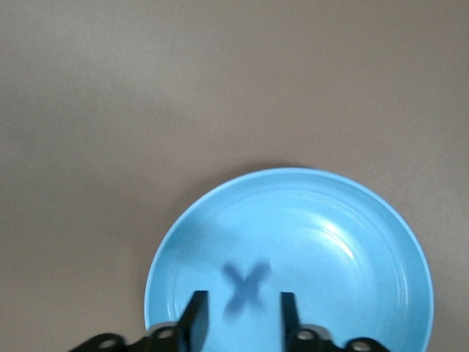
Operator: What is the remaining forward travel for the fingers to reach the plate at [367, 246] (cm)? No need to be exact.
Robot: 7 cm
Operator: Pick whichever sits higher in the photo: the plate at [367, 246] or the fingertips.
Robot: the plate at [367, 246]
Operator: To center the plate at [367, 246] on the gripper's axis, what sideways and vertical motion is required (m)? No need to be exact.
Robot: right: 0.09 m, then up: 0.02 m
